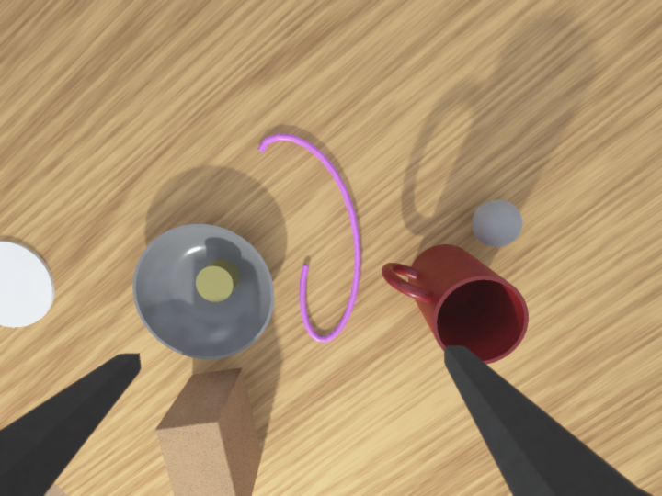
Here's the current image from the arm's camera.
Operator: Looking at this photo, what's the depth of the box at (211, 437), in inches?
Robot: Roughly 13.9 inches.
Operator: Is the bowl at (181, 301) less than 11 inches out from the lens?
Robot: No
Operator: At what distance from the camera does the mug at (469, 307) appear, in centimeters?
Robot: Roughly 40.2 centimeters from the viewpoint.
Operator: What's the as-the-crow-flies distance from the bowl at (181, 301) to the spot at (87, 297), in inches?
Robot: Best guess: 3.8 inches.
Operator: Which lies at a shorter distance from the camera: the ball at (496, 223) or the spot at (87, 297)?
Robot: The ball at (496, 223) is closer to the camera.
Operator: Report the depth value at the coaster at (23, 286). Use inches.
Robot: 16.5 inches from the camera.
